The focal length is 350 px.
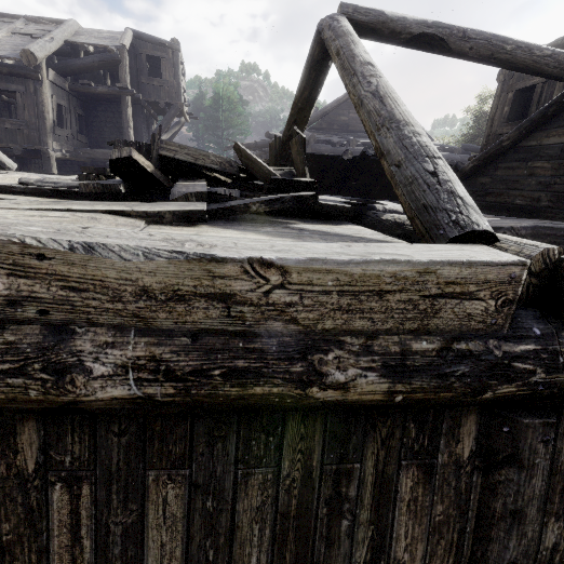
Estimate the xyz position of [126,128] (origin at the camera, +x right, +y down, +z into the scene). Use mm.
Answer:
(-7108, -7070, 15266)

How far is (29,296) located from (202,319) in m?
0.76

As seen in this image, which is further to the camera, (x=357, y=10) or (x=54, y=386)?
(x=357, y=10)

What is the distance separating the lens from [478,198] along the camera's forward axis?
28.1 feet

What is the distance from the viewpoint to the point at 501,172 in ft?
26.1

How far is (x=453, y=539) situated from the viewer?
222cm

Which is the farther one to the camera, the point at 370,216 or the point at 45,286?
the point at 370,216

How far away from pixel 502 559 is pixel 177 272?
2.53m

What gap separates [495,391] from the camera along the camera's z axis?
194cm

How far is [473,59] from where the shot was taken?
6.06 m

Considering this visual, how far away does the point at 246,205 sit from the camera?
3.29m

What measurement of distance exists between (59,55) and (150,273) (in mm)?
23186

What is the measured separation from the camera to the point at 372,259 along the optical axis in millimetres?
1700

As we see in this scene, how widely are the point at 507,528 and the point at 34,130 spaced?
54.4 feet

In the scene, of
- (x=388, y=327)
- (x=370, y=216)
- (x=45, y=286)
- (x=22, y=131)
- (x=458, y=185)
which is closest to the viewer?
(x=45, y=286)

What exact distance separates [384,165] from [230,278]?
225cm

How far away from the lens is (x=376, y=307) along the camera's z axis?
177 cm

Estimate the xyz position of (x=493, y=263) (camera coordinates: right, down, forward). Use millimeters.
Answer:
(1087, -102, 1837)

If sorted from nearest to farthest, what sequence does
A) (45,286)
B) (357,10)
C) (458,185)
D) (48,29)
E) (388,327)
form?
(45,286)
(388,327)
(458,185)
(357,10)
(48,29)

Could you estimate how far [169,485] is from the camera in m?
1.84

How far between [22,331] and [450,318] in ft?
6.77

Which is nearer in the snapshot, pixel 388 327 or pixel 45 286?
pixel 45 286

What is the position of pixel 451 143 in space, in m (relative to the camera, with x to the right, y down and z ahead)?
(12.31, -10.19, 25.52)
